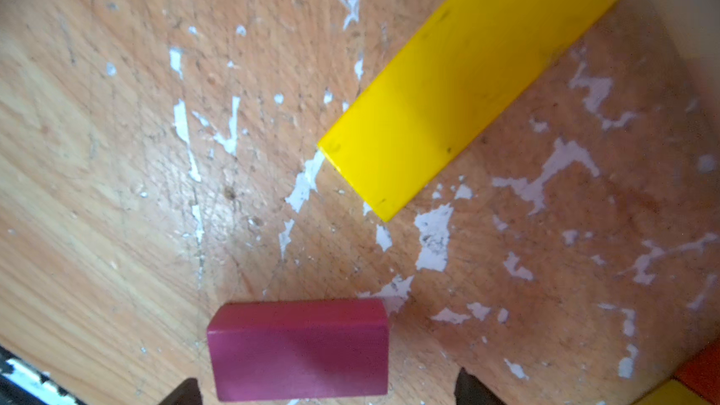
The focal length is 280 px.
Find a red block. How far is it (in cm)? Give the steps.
Position in the image: (305, 348)
Endpoints: (210, 353), (388, 346)
Size in the image = √((388 - 210)² + (353 - 346)²) = 178 px
Real size ≈ 5.8 cm
Distance = focal length · real size / size in the image = 280 · 5.8 / 178 = 9.1 cm
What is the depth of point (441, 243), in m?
0.099
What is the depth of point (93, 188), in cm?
9.4
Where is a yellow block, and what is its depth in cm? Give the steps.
Position in the image: (498, 32)
Endpoints: (426, 21), (507, 105)
Size in the image = √((507 - 426)² + (105 - 21)²) = 117 px
Real size ≈ 2.9 cm
Distance = focal length · real size / size in the image = 280 · 2.9 / 117 = 6.9 cm
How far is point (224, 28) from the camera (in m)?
0.082
